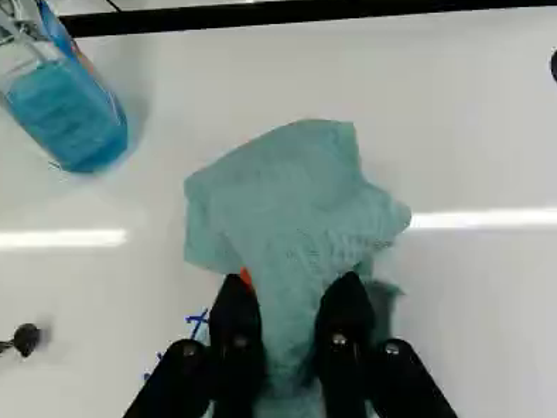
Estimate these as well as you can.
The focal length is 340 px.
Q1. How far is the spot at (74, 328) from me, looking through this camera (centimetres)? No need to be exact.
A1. 22 cm

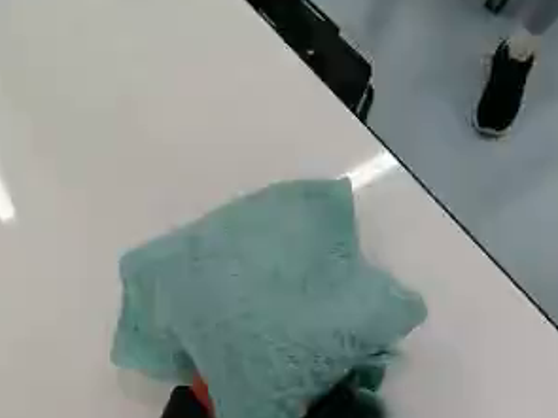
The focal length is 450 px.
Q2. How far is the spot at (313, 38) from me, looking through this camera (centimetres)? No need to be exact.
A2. 124 cm

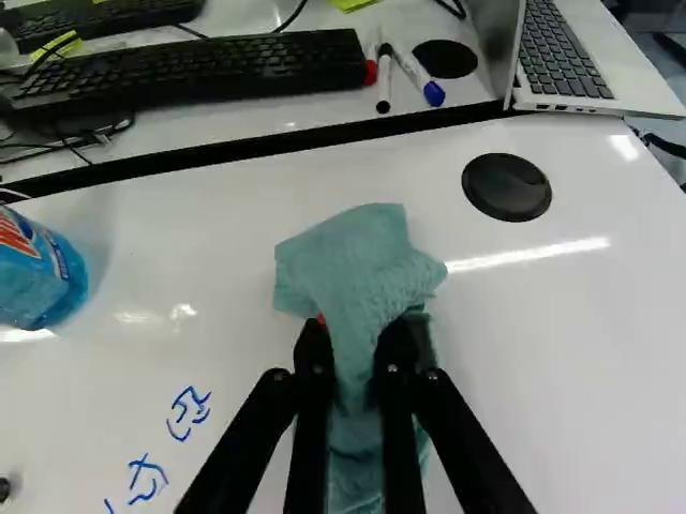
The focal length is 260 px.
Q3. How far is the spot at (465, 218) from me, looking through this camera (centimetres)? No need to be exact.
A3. 25 cm

